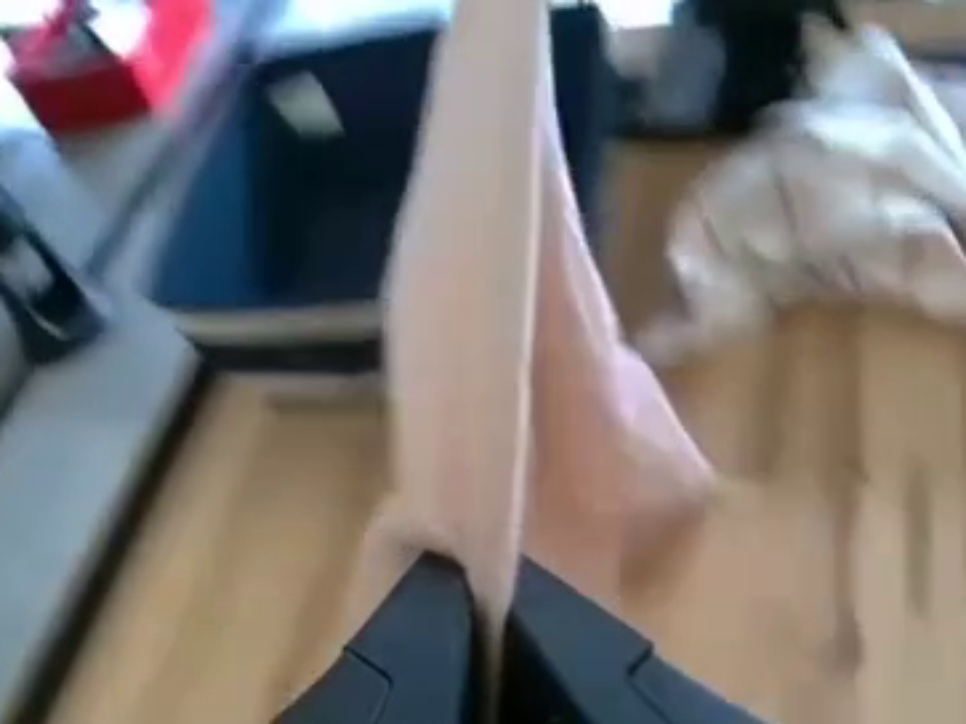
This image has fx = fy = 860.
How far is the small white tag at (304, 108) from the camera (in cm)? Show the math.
Actual size ≈ 4.7 cm
Edge pixels: (287, 79), (320, 134)
Size in pixels = √((320 - 287)² + (134 - 79)²) = 64 px
Distance = focal length · actual size / size in pixels = 860 · 4.7 / 64 = 63.2 cm
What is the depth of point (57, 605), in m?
0.576
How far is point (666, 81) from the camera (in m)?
0.681
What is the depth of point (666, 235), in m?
0.613
